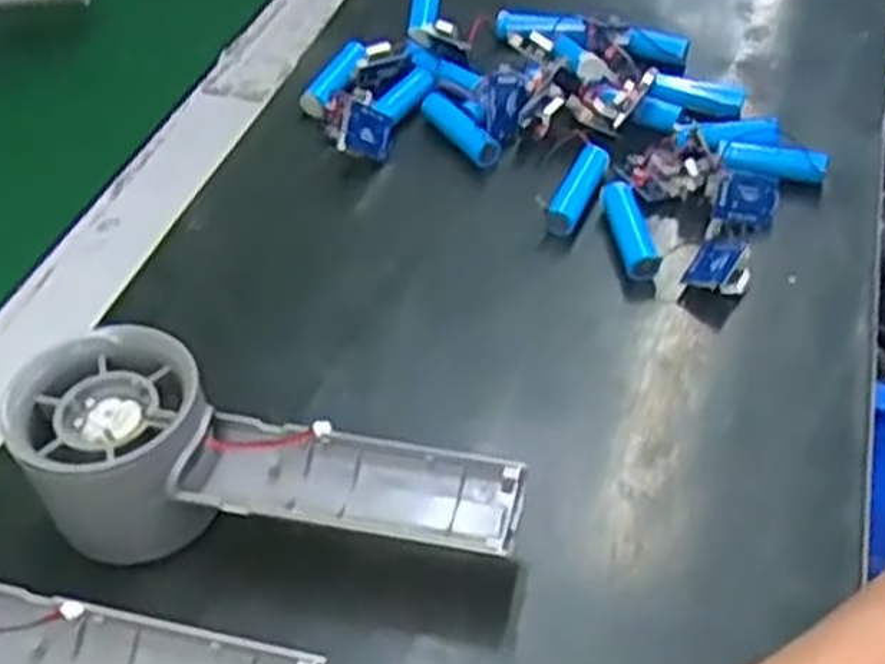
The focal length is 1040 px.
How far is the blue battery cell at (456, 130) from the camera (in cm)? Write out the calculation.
Edge pixels: (425, 97), (496, 162)
Real size ≈ 4.6 cm
Size in pixels = √((496 − 425)² + (162 − 97)²) = 96 px
Distance from the camera = focal length × real size ÷ size in pixels = 1040 × 4.6 ÷ 96 = 49.8 cm
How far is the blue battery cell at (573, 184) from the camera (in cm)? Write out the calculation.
Edge pixels: (599, 146), (552, 234)
Real size ≈ 4.5 cm
Size in pixels = √((599 − 552)² + (234 − 146)²) = 100 px
Distance from the camera = focal length × real size ÷ size in pixels = 1040 × 4.5 ÷ 100 = 46.8 cm
